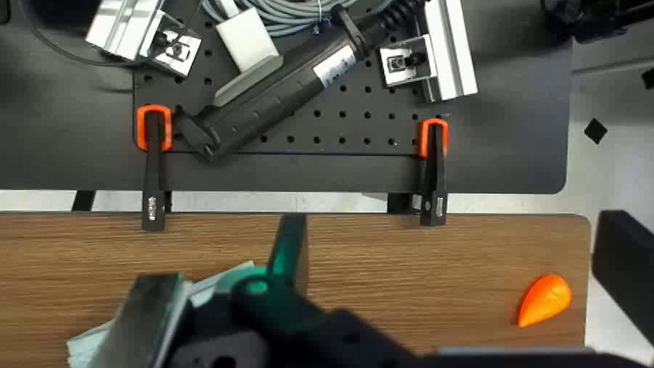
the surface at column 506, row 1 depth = 21.8 inches
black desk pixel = column 502, row 151
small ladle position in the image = not in the image
